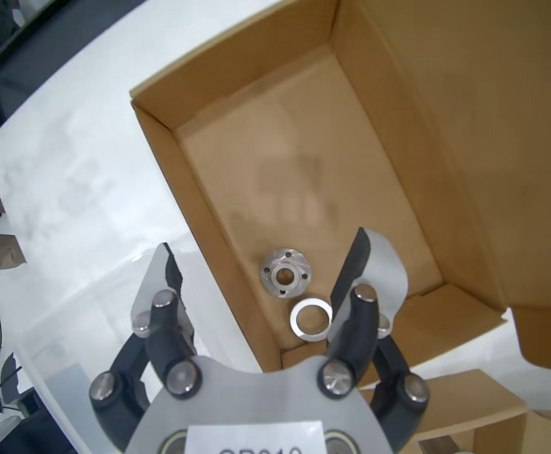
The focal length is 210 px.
(1) How long would a straight line from the spot at pixel (457, 73) to the drilled metal flange @ (286, 274) be?
Solution: Somewhere around 207 millimeters.
(2) Compute the norm of the vector from the spot at pixel (195, 270) to the spot at pixel (123, 334).
Solution: Approximately 130 millimeters.
(3) How much is the distance from the spot at pixel (286, 142) to the spot at pixel (357, 217)?
Solution: About 111 millimeters, straight-line.
(4) In this picture, how far from the camera is the spot at pixel (286, 142)?
Solution: The depth is 223 millimeters.
(5) how far is it the spot at pixel (411, 256) to the spot at pixel (208, 15)
Solution: Just about 358 millimeters.
(6) From this vantage point, how far off is the drilled metal flange @ (286, 274)?
Solution: 226 millimeters or so.
